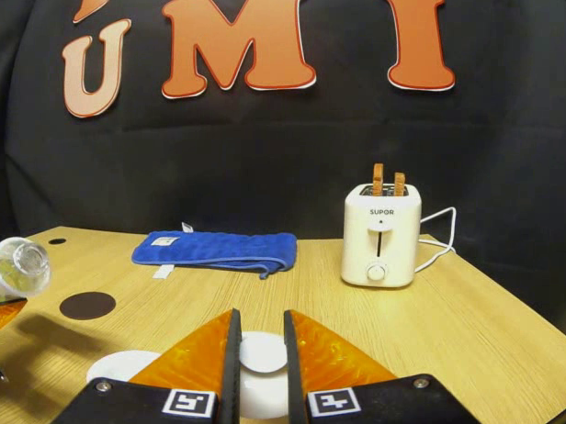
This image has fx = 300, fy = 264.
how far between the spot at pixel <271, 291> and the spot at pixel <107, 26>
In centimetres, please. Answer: Somewhere around 85.7 centimetres.
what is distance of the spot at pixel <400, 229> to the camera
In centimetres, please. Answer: Its depth is about 37.7 centimetres.
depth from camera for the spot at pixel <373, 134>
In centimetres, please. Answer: Depth: 53.8 centimetres.
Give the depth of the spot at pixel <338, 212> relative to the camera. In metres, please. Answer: Looks like 0.616 metres.
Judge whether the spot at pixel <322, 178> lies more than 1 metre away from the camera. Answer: No
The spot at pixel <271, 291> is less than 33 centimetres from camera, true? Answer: No
